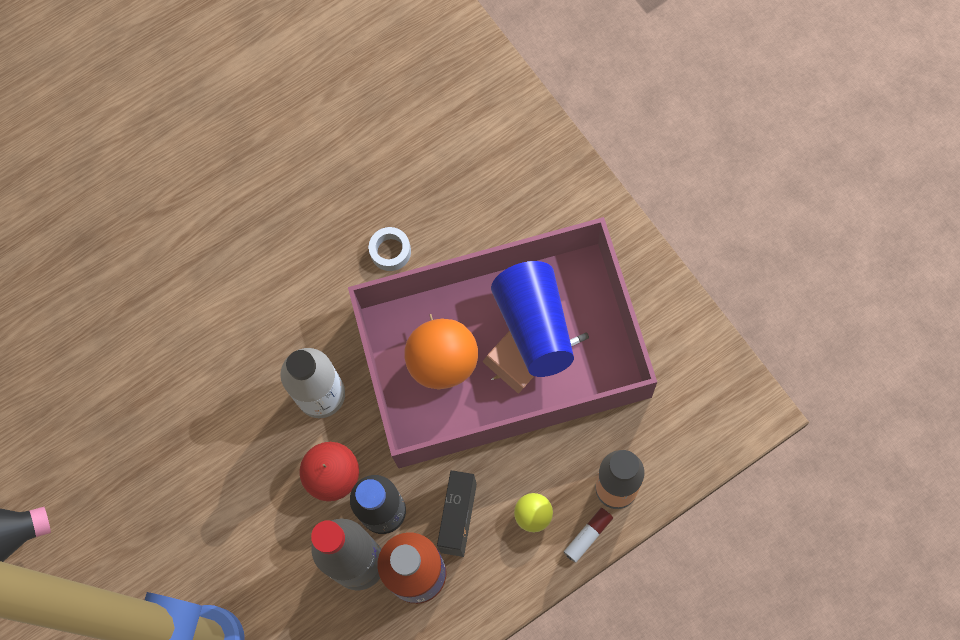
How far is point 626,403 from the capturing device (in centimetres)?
152.8

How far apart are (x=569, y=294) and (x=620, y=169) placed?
1103mm

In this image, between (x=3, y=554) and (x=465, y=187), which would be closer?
(x=3, y=554)

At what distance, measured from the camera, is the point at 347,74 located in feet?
5.475

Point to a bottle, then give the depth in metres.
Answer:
(346,553), 1.321 metres

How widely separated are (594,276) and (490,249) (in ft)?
0.459

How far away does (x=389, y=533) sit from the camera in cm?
150.5

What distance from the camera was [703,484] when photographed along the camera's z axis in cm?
150.5

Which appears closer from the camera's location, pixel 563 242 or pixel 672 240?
pixel 563 242

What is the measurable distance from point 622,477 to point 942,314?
1.372m

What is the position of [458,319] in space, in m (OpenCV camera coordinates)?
(-0.025, -0.001, 1.569)

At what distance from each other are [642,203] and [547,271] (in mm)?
1135

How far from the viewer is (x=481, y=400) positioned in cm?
154.1

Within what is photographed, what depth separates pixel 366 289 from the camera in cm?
151.8

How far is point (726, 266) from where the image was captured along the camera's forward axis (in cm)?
256.4

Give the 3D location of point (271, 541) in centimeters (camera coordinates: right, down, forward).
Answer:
(-23.4, 24.9, 150.8)

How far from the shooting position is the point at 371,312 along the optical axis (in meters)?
1.576

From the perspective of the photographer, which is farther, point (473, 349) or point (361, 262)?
point (361, 262)
